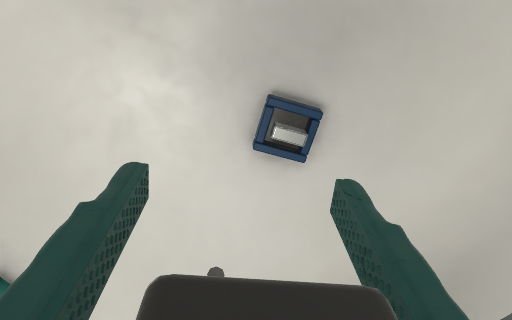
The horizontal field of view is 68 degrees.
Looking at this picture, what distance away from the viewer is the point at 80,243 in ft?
0.340

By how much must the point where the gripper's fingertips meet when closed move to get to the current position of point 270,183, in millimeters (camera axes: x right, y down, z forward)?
(20, 10, 200)

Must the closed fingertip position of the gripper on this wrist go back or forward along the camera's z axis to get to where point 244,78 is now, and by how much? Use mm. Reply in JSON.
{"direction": "forward", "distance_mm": 162}

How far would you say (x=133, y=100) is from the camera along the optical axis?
1.093ft

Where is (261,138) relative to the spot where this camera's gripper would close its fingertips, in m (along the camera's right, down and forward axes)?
(0.011, -0.031, 0.167)

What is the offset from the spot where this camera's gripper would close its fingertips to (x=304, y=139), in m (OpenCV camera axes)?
(0.047, -0.030, 0.154)

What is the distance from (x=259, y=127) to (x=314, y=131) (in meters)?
0.048

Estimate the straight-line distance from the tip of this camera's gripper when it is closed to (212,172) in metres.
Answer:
0.197

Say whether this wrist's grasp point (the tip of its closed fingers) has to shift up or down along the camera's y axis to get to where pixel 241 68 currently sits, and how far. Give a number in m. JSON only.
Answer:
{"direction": "up", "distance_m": 0.091}

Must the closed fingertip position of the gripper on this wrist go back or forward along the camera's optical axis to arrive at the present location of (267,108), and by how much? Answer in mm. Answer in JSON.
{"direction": "forward", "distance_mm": 157}

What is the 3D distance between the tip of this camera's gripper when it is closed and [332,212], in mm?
41

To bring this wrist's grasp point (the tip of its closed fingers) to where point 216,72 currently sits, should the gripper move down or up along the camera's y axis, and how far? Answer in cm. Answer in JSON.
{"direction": "up", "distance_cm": 8.7}

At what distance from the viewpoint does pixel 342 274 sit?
1.354 ft

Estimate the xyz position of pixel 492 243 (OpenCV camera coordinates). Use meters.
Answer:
(0.251, 0.089, 0.405)

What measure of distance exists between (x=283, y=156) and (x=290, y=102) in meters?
0.049

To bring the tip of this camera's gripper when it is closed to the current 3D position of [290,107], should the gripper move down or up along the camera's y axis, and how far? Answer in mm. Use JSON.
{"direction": "up", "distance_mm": 57}

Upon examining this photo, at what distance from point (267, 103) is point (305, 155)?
2.34 inches

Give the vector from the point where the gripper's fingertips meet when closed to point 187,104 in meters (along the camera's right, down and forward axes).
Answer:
(-0.054, -0.061, 0.168)

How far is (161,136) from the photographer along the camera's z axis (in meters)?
0.346

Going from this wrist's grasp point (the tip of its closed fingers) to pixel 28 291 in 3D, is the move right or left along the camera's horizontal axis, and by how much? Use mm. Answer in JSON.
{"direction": "left", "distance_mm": 45}
